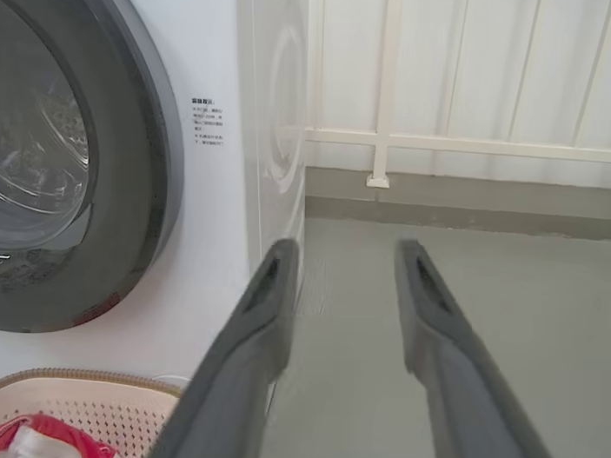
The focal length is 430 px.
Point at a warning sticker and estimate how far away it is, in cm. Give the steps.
Position in the image: (207, 111)
Endpoints: (206, 98), (210, 145)
Apparent span = √((210 − 206)² + (145 − 98)²) = 47 px
True span ≈ 4.7 cm
Depth = focal length × true span / apparent span = 430 × 4.7 / 47 = 43.0 cm
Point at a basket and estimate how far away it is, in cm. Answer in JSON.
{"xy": [114, 405], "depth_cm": 54.7}
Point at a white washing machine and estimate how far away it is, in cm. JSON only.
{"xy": [41, 20], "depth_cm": 38.1}
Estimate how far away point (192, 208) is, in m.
0.460
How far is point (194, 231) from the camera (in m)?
0.471
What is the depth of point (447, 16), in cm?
120.9
